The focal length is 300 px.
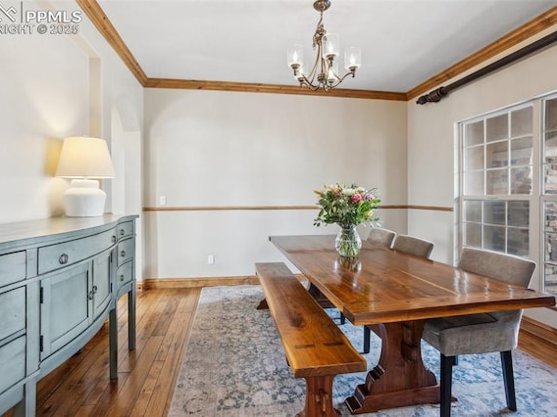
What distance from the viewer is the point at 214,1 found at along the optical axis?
221 cm

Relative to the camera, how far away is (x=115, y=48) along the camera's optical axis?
271 cm

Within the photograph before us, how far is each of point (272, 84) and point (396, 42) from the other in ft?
5.10

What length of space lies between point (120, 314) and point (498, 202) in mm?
3901

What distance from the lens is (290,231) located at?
402 centimetres

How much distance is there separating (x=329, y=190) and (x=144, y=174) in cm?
257

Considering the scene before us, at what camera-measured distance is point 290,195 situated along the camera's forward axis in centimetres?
401

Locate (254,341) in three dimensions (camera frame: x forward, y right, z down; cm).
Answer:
(237, -19, 104)

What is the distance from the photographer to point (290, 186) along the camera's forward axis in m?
4.01

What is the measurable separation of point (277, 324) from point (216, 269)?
2.36 m

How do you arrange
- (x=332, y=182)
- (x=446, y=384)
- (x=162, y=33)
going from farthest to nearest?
1. (x=332, y=182)
2. (x=162, y=33)
3. (x=446, y=384)

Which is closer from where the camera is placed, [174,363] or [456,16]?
[174,363]

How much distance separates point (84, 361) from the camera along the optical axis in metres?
2.08

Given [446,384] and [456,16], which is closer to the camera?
[446,384]

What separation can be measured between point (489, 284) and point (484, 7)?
7.04 ft

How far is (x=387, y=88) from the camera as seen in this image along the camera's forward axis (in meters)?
4.09

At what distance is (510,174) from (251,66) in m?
2.83

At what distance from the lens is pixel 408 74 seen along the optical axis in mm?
3631

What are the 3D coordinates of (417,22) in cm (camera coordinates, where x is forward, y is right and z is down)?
(253, 114, -154)

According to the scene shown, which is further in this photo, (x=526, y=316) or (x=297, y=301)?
(x=526, y=316)

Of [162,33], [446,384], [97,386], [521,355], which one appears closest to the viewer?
[446,384]

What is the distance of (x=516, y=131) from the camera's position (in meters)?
2.87

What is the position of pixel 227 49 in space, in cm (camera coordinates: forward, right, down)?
(295, -50, -155)
